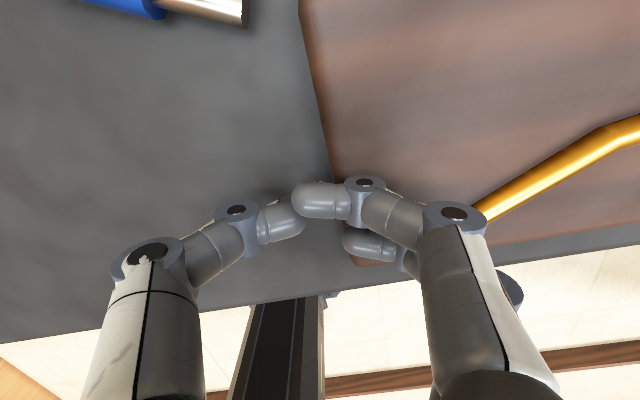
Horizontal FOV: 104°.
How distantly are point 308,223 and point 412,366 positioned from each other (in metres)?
2.168

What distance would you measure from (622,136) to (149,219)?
216 millimetres

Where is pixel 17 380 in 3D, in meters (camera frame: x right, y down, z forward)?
(-2.161, 1.290, 1.800)

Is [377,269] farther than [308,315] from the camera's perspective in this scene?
No

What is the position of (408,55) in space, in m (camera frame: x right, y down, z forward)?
(0.031, -0.051, 0.089)

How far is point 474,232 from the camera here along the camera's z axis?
0.224 ft

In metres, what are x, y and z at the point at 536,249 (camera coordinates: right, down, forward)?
(0.129, 0.030, 0.151)

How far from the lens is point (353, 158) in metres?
0.107

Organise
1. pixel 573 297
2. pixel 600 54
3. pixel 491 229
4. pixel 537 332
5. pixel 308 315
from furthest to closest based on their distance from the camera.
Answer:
pixel 537 332 → pixel 573 297 → pixel 308 315 → pixel 491 229 → pixel 600 54

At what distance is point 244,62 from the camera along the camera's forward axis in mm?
103

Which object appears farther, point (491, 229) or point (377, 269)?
point (377, 269)

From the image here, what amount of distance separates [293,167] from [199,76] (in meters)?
0.055

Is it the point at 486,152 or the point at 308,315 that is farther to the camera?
the point at 308,315

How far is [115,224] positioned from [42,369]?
9.198 ft

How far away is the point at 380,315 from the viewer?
5.087 feet

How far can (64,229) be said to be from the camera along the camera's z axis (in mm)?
142

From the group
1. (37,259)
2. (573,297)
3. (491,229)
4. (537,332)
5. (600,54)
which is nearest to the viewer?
(600,54)

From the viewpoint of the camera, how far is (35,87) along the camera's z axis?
10.7 centimetres

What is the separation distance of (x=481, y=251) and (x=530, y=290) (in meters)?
1.886

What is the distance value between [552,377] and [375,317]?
67.03 inches

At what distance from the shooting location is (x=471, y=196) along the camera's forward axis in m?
0.116

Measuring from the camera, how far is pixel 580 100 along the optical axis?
9.6cm

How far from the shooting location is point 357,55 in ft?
0.291
